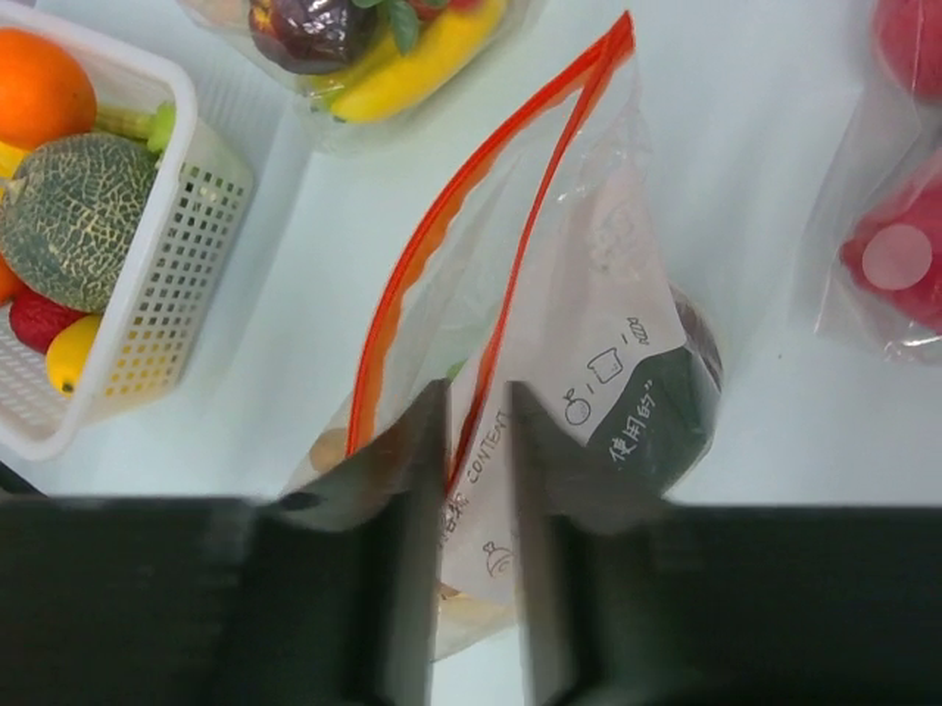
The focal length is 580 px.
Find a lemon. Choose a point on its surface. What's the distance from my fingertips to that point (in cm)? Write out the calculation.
Where the fingertips would meet: at (473, 420), depth ≈ 14.9 cm
Lemon: at (66, 356), depth ≈ 38.5 cm
Ahead = object depth - fingertip depth = 38.5 - 14.9 = 23.6 cm
Right of the fingertips ≈ -27.7 cm
Down from the fingertips ≈ -1.6 cm
Total distance = √(ahead² + right² + down²) = √(23.6² + (-27.7)² + (-1.6)²) = 36.4 cm
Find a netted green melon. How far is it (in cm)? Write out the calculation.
Location: (77, 194)
Opposite edges: (40, 293), (98, 135)
Size in the image = √((98 - 40)² + (293 - 135)²) = 168 px
True size ≈ 11.1 cm
Distance = focal length × true size / size in the image = 580 × 11.1 / 168 = 38.3 cm
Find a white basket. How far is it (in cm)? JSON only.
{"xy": [197, 202], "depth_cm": 38.4}
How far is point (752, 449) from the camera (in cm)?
30.6
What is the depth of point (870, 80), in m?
0.302
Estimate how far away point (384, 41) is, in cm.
33.8
